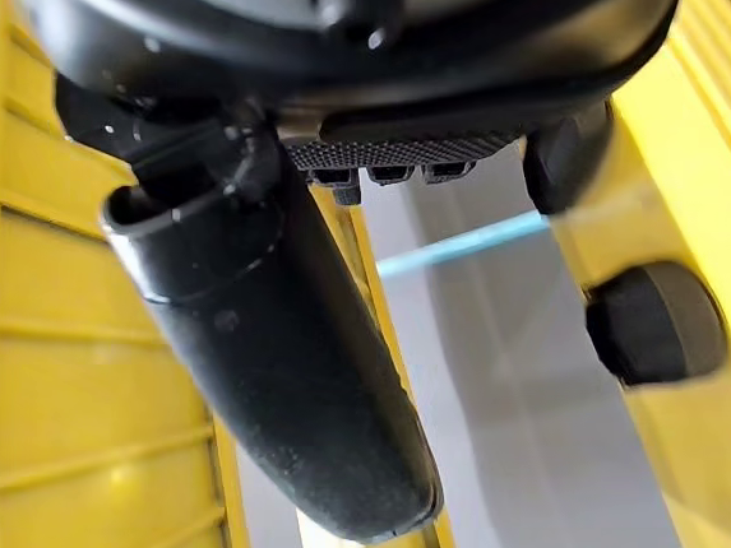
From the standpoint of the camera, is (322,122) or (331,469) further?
(331,469)

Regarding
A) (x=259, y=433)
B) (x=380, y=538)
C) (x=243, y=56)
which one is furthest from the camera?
(x=380, y=538)

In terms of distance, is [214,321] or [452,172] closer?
[214,321]

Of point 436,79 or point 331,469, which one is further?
point 331,469

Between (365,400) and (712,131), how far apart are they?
0.35 metres

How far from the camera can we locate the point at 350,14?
0.04 meters

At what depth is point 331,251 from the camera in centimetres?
6.6

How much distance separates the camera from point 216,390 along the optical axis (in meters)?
0.07

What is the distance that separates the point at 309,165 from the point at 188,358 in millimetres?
47

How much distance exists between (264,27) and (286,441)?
6.6 centimetres

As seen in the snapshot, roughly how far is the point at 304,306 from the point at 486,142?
4.5 centimetres

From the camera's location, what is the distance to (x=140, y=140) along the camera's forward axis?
0.165 ft

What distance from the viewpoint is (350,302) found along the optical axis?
6.9 cm

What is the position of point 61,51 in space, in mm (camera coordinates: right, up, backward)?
(-38, 28, -47)

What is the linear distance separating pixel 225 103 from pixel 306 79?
0.038ft

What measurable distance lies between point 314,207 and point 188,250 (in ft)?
0.07

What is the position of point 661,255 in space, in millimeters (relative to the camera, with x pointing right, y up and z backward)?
(303, 19, -403)

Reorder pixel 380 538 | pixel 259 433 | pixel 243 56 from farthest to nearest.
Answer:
pixel 380 538
pixel 259 433
pixel 243 56

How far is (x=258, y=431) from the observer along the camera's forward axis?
7.0 cm

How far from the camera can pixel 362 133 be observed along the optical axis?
6.1 cm

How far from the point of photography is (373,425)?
0.246ft

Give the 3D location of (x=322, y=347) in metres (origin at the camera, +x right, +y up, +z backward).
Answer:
(-0.007, -0.012, -0.065)

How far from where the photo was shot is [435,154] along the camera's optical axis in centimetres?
8.1
